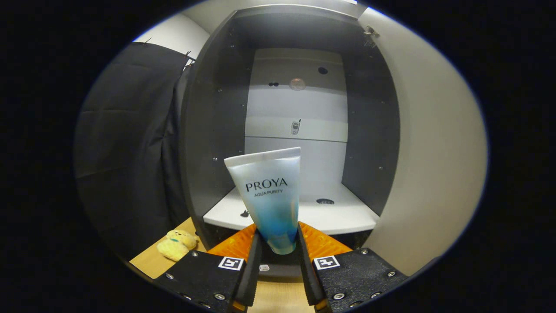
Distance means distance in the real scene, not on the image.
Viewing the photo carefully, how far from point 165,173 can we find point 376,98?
1.014 metres

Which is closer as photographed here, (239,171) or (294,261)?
(239,171)

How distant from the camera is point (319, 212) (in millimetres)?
272

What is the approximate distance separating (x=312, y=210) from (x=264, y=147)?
0.272 m

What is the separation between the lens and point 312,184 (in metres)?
0.441

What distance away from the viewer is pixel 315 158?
45.8 centimetres

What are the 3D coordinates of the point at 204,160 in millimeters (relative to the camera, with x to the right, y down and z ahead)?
(-139, -4, 231)

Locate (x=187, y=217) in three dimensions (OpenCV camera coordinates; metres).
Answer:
(-0.559, 0.377, 0.650)

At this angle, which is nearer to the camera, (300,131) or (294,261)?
(294,261)

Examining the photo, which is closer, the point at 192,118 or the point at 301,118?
the point at 192,118

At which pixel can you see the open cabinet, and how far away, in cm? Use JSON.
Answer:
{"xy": [208, 130], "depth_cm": 23.3}

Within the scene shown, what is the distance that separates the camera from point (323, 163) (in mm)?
460

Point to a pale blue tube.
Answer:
(269, 195)

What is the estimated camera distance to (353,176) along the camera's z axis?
0.379 meters

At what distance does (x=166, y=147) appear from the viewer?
2.071ft

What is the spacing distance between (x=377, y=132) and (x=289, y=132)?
0.875 feet

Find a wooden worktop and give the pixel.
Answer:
(150, 260)

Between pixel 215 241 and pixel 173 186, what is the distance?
25.07 inches

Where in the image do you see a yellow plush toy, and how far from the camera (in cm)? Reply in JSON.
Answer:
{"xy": [177, 244], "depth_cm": 30.3}

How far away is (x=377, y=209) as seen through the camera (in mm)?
237

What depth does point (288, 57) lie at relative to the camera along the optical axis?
0.411 meters
